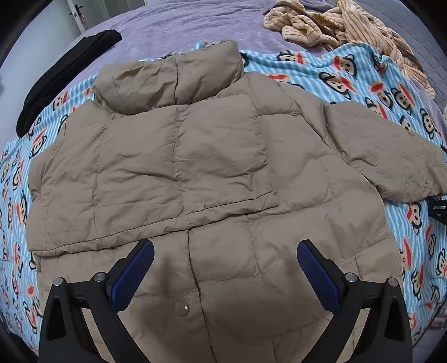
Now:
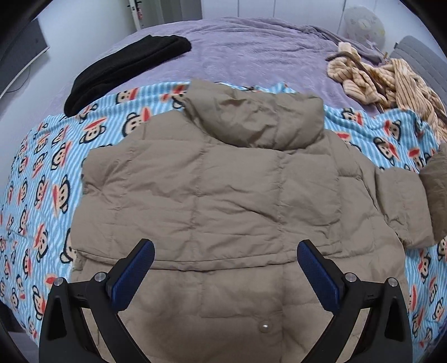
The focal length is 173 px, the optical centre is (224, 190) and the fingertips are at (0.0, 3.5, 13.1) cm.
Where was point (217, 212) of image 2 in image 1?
[112, 183]
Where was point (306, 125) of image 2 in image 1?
[212, 70]
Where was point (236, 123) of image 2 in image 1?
[132, 92]
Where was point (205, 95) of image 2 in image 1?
[106, 76]
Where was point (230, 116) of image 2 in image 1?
[127, 87]
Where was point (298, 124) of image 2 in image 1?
[201, 72]
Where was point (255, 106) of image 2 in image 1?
[154, 70]
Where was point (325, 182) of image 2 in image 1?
[236, 123]
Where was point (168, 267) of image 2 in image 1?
[85, 248]
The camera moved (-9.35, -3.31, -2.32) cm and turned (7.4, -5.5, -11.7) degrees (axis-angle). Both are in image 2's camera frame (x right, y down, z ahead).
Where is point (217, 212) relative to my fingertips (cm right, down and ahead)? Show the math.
Same point in image 1: (112, 183)
Lens distortion: too large to triangulate
Depth by eye ≈ 18.5 cm
Right of the camera = (x - centre x) × depth / focal length = (217 - 224) × 18.5 / 173 = -0.7 cm
Down from the camera = (y - centre y) × depth / focal length = (212 - 190) × 18.5 / 173 = 2.4 cm
From the fingertips = (right, down, depth) - fingertips = (-0.7, 2.4, 18.5) - (0.0, 3.5, 13.1) = (-0.7, -1.1, 5.4) cm
Would the fingertips close on that exact spot? no
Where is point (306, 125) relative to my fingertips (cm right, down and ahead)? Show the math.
Same point in image 1: (212, 70)
Lens distortion: too large to triangulate
Depth by eye ≈ 23.1 cm
Right of the camera ≈ 12.5 cm
Down from the camera ≈ -10.1 cm
From the fingertips = (right, down, depth) - fingertips = (12.5, -10.1, 23.1) - (0.0, 3.5, 13.1) = (12.5, -13.6, 10.0) cm
Would the fingertips close on that exact spot? no
